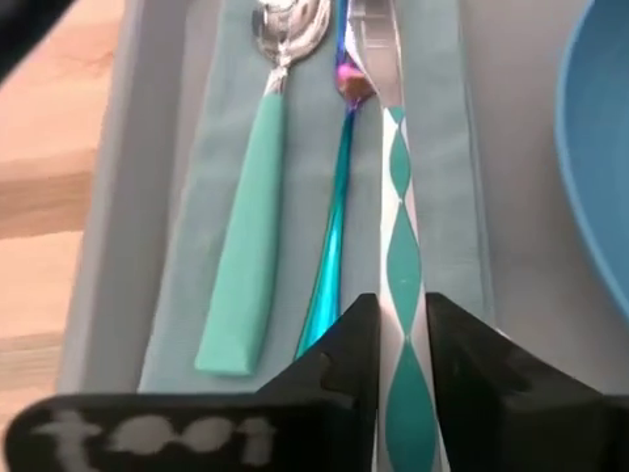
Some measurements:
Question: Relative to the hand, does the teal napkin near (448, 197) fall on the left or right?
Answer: right

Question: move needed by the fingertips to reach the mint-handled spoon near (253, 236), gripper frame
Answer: left by 5.3cm, up by 0.2cm, forward by 5.3cm

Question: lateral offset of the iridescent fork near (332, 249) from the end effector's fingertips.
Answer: left by 2.3cm

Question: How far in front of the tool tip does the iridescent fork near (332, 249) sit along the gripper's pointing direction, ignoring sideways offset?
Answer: 5.1cm

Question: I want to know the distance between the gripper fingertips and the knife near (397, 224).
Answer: 2.4cm

